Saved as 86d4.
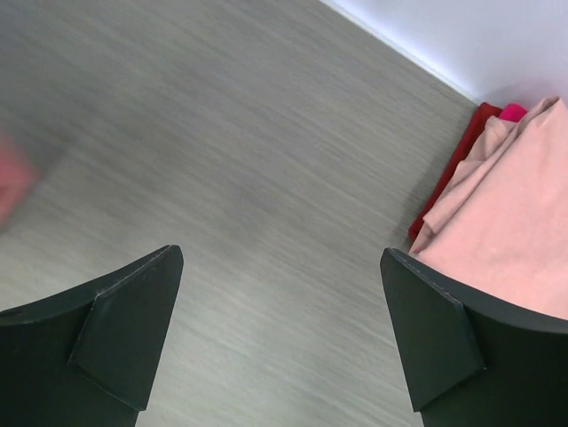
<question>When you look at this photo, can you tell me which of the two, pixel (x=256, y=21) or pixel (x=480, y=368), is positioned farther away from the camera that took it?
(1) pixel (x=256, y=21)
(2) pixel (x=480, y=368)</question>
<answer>1</answer>
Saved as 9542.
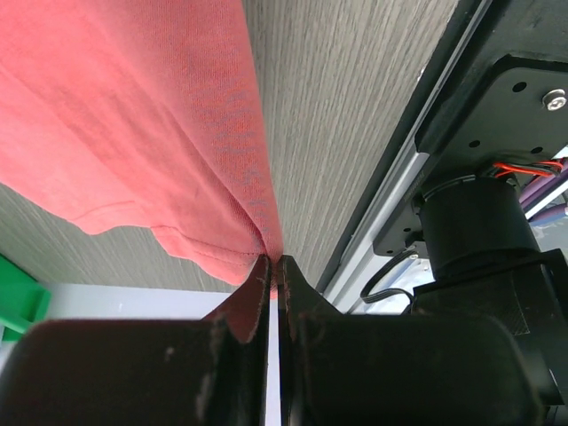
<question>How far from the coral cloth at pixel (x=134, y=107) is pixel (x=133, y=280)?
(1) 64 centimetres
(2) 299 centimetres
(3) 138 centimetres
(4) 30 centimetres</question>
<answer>4</answer>
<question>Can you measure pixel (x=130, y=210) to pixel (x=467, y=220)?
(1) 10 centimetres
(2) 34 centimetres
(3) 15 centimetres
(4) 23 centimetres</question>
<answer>4</answer>
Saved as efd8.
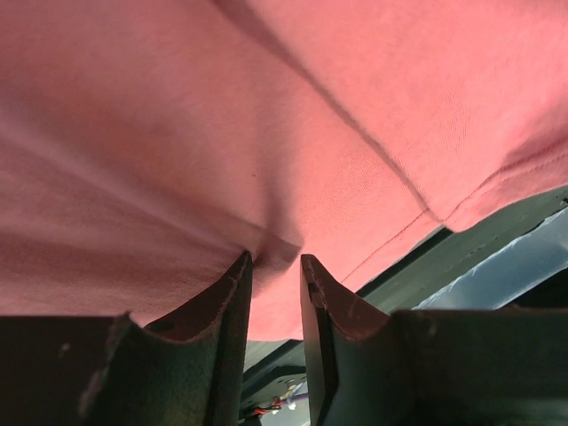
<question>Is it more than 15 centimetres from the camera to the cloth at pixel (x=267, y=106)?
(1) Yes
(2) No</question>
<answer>2</answer>
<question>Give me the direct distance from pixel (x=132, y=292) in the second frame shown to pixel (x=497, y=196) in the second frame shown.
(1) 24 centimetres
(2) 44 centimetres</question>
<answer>2</answer>
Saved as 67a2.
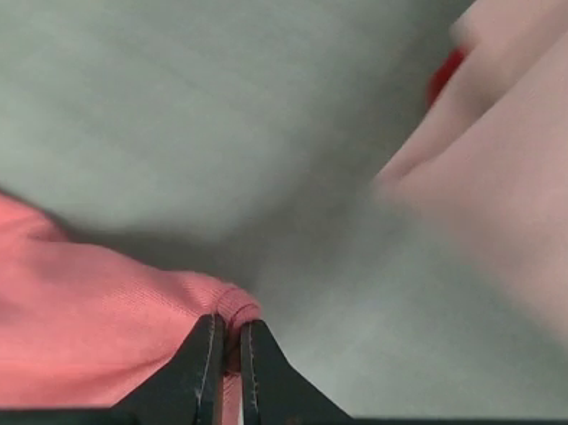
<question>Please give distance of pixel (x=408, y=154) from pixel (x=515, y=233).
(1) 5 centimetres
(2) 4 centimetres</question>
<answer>2</answer>
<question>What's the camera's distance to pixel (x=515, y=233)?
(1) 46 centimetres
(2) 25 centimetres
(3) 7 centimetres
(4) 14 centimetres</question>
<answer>4</answer>
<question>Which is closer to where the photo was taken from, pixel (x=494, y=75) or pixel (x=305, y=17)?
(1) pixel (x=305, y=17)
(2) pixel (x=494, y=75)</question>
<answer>2</answer>
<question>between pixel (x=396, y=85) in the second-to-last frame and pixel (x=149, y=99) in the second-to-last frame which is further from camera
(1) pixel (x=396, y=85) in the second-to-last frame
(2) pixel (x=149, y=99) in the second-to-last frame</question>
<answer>1</answer>
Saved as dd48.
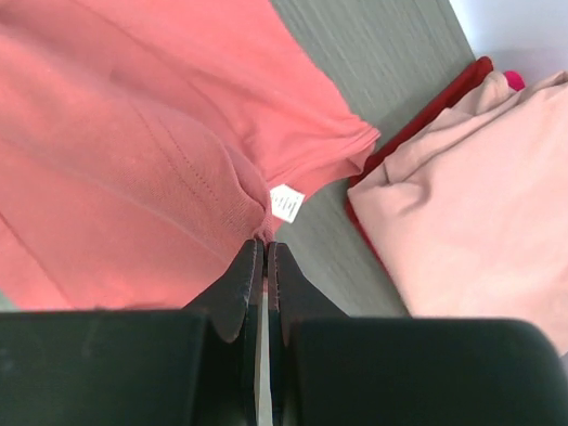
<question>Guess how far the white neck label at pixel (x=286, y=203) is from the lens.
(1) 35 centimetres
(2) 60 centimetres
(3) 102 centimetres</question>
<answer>1</answer>
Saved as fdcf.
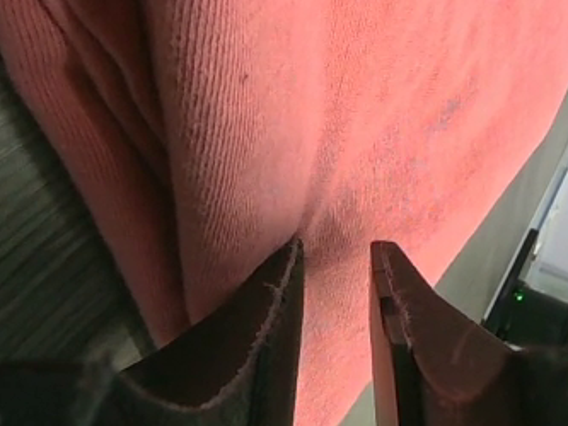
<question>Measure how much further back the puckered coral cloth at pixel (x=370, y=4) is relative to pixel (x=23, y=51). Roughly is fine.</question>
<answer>5 centimetres</answer>
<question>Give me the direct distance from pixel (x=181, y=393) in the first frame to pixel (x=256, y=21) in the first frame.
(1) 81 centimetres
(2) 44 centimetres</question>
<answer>2</answer>
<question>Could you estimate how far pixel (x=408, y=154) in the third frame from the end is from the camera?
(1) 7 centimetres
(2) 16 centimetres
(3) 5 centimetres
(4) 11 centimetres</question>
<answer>2</answer>
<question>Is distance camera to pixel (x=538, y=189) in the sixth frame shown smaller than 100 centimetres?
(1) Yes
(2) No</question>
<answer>1</answer>
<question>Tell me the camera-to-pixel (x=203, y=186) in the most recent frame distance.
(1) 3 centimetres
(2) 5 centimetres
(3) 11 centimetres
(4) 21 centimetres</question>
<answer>3</answer>
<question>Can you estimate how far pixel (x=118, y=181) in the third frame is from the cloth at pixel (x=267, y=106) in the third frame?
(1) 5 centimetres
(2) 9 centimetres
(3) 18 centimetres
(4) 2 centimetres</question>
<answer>1</answer>
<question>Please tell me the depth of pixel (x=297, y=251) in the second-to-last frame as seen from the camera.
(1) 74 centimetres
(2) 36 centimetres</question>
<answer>2</answer>
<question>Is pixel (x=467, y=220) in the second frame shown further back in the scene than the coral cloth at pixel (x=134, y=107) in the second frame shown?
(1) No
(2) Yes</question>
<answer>2</answer>
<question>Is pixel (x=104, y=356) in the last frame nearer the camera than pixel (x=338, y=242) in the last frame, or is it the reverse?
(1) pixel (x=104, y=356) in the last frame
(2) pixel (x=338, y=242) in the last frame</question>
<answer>1</answer>
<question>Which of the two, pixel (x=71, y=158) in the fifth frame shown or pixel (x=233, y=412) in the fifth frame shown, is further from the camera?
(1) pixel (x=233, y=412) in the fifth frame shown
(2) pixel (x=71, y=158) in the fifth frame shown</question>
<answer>2</answer>
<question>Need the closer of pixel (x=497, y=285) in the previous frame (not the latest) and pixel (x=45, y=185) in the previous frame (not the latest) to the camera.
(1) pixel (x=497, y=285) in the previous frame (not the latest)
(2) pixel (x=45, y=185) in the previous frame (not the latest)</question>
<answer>2</answer>
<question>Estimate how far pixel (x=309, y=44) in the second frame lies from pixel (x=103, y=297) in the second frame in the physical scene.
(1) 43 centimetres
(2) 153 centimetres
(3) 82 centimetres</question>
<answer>1</answer>
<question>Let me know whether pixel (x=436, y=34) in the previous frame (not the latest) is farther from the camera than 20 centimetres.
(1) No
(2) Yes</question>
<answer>2</answer>
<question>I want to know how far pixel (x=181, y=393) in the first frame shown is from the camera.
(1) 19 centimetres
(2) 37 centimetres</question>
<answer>2</answer>
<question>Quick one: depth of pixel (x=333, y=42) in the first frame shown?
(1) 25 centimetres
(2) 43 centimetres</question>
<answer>2</answer>
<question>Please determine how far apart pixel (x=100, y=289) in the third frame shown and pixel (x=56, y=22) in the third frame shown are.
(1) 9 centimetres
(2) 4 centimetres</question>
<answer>1</answer>
